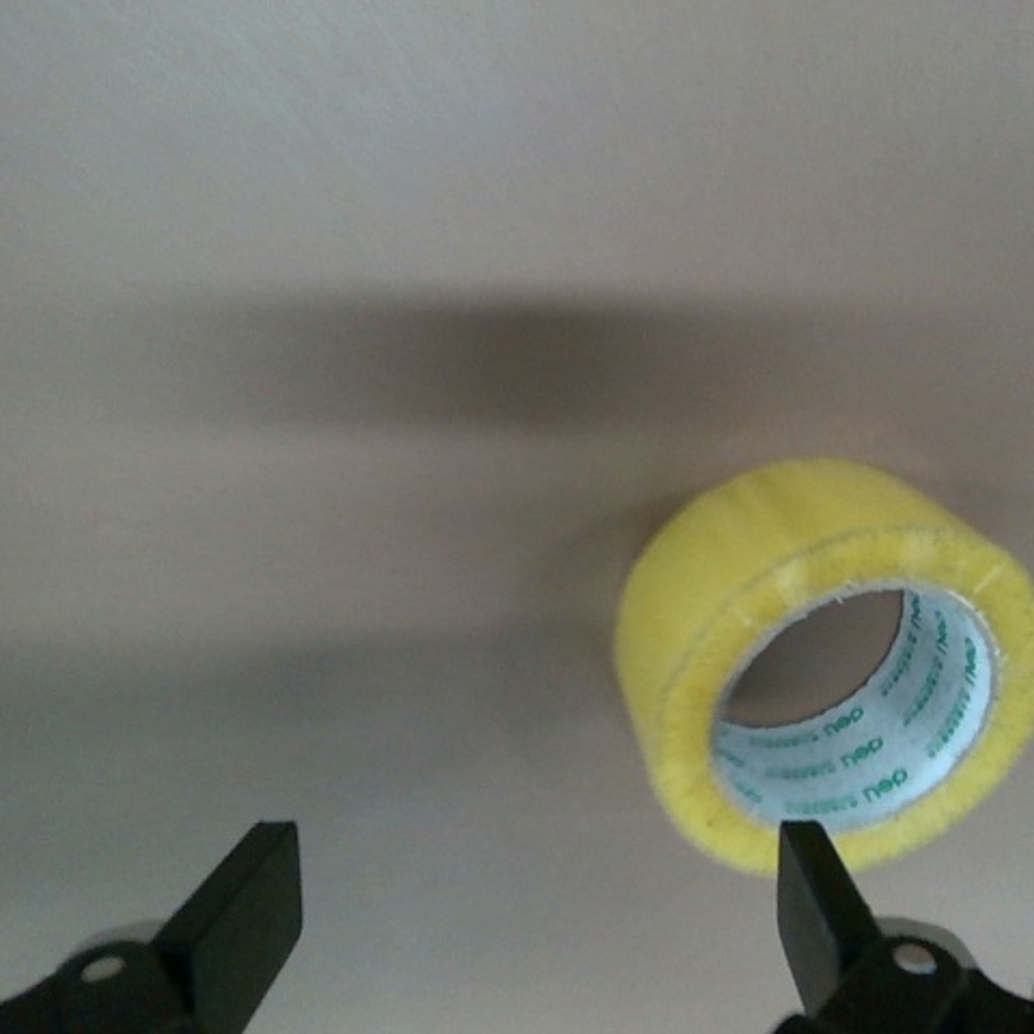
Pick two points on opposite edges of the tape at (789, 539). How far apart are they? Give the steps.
Actual size ≈ 11.2 cm
Edge pixels: (774, 466), (899, 854)
Apparent size = √((899 - 774)² + (854 - 466)²) = 408 px
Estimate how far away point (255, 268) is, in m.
0.182
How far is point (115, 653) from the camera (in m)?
0.212
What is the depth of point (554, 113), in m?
0.180
